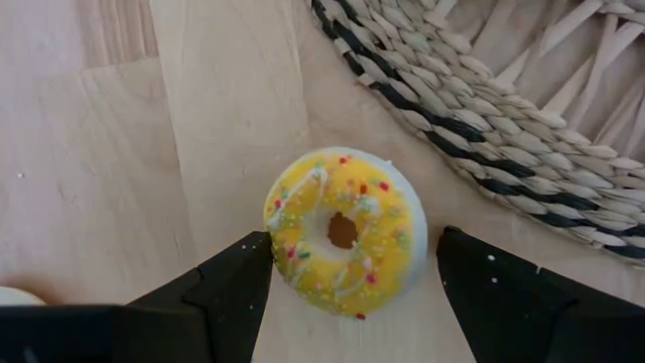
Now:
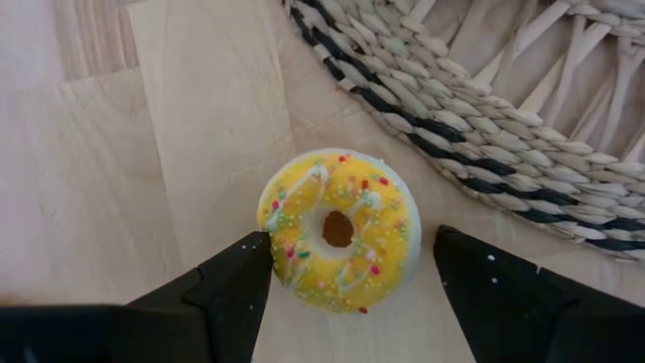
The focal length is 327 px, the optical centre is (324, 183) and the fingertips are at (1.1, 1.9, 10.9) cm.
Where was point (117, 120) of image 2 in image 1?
[136, 108]
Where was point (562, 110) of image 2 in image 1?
[588, 112]
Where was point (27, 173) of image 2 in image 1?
[50, 159]
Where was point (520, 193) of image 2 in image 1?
[538, 195]
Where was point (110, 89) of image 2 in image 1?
[130, 77]
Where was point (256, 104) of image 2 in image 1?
[274, 97]
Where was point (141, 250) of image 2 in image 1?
[157, 240]
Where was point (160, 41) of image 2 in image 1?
[180, 31]
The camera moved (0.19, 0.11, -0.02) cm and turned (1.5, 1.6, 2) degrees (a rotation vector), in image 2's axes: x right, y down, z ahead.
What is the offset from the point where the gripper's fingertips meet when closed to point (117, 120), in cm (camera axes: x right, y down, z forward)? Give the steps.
Match in image 1: (136, 108)
Lens distortion: small
With the camera's turn undone = (136, 108) rotated by (-1.5, -1.6, -2) degrees = (122, 123)
Disparity in x = 122 − 117 = 5 px, too small to triangulate
Estimated depth ≈ 10.5 cm
Right of the camera = (x − centre x) × depth ÷ focal length = (117 − 324) × 10.5 ÷ 327 = -6.6 cm
Down from the camera = (y − centre y) × depth ÷ focal length = (120 − 183) × 10.5 ÷ 327 = -2.0 cm
Offset = (right, down, depth) − fingertips = (-6.6, -2.0, 10.5) − (1.1, 1.9, 10.9) = (-7.7, -3.9, -0.4) cm
Would closing now pinch that exact spot? no
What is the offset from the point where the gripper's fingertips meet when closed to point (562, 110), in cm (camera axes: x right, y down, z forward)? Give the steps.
Match in image 1: (588, 112)
Lens distortion: small
With the camera's turn undone = (588, 112) rotated by (-1.5, -1.6, -2) degrees = (569, 114)
Disparity in x = 569 − 562 = 7 px, too small to triangulate
Estimated depth ≈ 9.5 cm
Right of the camera = (x − centre x) × depth ÷ focal length = (562 − 324) × 9.5 ÷ 327 = 6.9 cm
Down from the camera = (y − centre y) × depth ÷ focal length = (110 − 183) × 9.5 ÷ 327 = -2.1 cm
Offset = (right, down, depth) − fingertips = (6.9, -2.1, 9.5) − (1.1, 1.9, 10.9) = (5.8, -4.0, -1.4) cm
Would closing now pinch that exact spot? no
